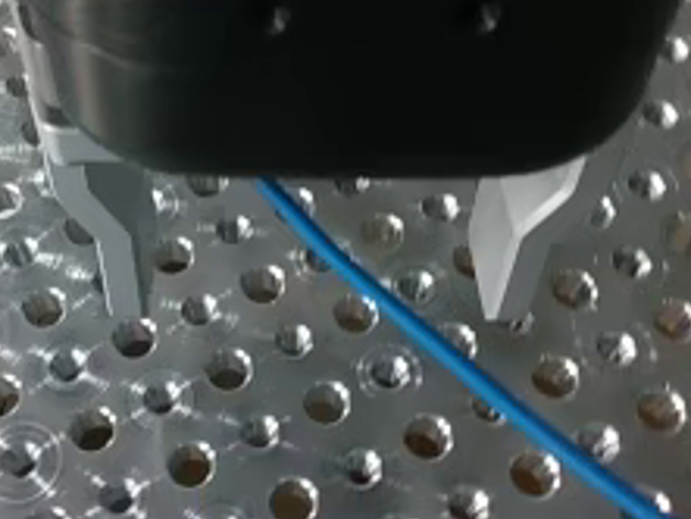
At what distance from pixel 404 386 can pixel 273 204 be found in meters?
0.048

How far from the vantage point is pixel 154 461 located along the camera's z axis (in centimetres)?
17.6

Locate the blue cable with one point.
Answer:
[451, 370]

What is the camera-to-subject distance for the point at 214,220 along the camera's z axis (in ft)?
0.660

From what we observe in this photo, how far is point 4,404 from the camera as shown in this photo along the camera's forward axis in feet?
0.603

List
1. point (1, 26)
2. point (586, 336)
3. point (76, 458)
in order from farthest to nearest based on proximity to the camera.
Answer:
point (1, 26), point (586, 336), point (76, 458)

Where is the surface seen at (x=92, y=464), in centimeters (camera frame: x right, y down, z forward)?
(-4.7, 3.8, 17.4)

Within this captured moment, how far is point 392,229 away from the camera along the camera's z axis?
0.668 feet

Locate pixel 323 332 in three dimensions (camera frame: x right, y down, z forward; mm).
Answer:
(-4, 15, 191)

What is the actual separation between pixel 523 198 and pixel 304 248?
6.1cm

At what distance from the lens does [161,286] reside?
193 millimetres

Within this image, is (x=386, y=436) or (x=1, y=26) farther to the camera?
(x=1, y=26)

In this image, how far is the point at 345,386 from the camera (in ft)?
0.610

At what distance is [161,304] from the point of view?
7.53 inches

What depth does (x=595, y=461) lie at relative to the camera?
7.15 inches

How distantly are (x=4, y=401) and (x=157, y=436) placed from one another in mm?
34

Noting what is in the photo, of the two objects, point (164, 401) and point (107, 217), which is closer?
point (107, 217)

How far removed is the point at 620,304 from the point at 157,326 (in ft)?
0.307
